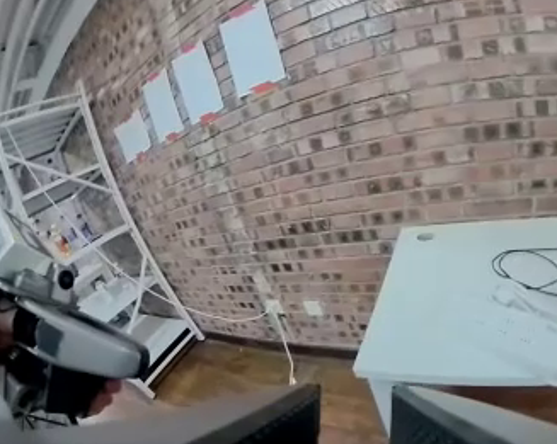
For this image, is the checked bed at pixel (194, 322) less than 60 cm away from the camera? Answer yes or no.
This photo doesn't show any checked bed.
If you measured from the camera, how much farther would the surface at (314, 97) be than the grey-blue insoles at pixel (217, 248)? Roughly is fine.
This photo doesn't show any grey-blue insoles.
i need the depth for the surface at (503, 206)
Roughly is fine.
61 cm.
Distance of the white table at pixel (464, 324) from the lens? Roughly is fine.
35 cm.
